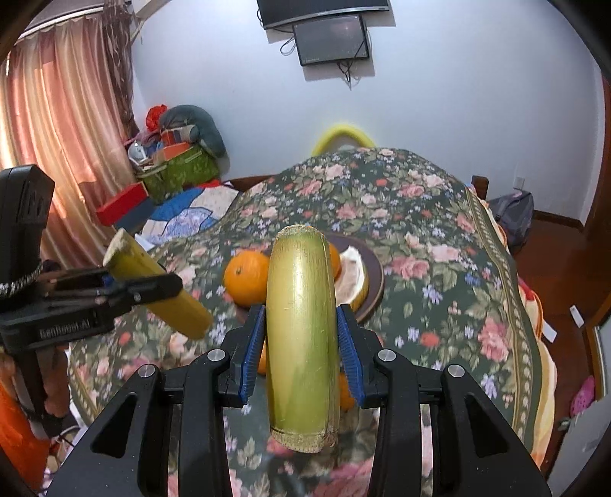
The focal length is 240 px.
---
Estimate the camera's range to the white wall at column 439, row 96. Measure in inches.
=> 37.0 inches
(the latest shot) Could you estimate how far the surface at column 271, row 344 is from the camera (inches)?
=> 4.0 inches
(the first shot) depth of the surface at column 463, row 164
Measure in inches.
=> 45.1 inches
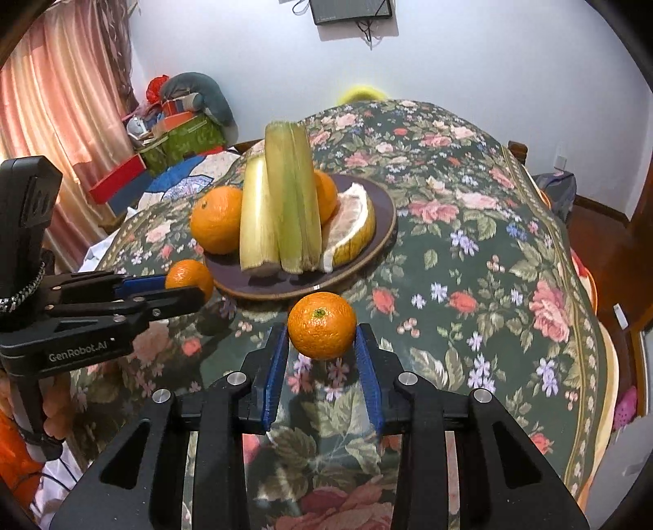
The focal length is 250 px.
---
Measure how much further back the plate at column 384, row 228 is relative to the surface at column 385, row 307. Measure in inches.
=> 1.3 inches
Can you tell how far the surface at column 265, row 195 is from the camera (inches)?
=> 7.7 inches
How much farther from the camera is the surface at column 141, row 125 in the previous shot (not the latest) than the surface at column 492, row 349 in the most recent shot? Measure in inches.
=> 56.4 inches
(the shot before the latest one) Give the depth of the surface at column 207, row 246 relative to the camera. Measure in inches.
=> 16.9 inches
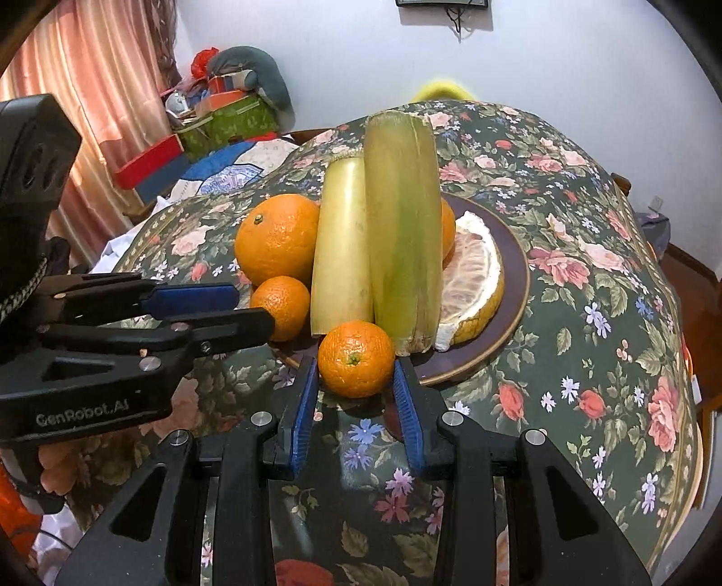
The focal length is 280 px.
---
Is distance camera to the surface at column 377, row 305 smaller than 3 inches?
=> no
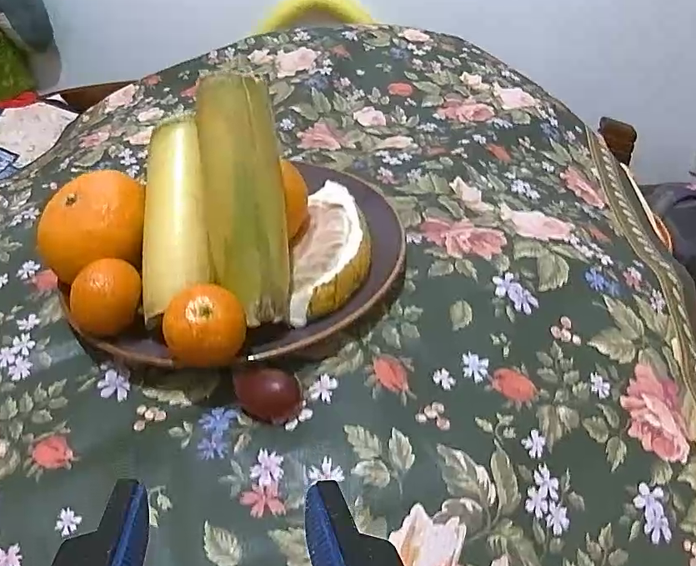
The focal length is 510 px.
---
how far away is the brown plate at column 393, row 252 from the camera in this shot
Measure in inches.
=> 10.6 inches
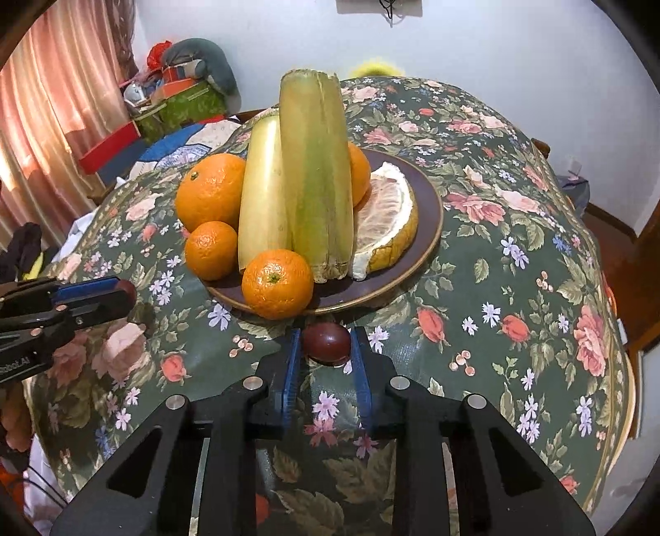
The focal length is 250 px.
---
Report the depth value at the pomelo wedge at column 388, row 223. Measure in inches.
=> 5.7 inches
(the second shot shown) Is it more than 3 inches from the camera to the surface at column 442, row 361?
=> yes
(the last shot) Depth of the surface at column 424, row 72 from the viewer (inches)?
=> 35.2 inches
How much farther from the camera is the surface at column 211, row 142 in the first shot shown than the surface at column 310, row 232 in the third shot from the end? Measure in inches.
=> 52.6 inches
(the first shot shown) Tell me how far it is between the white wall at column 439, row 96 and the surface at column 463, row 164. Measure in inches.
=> 18.0 inches
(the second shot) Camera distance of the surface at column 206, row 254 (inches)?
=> 9.3 inches
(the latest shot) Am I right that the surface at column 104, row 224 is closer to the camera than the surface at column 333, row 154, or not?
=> no
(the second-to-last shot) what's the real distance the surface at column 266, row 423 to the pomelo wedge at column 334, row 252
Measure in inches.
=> 3.6 inches
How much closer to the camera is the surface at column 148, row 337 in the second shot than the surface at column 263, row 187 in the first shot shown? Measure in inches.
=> 20.6 inches
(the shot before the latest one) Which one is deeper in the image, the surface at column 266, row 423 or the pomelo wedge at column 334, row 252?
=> the pomelo wedge at column 334, row 252
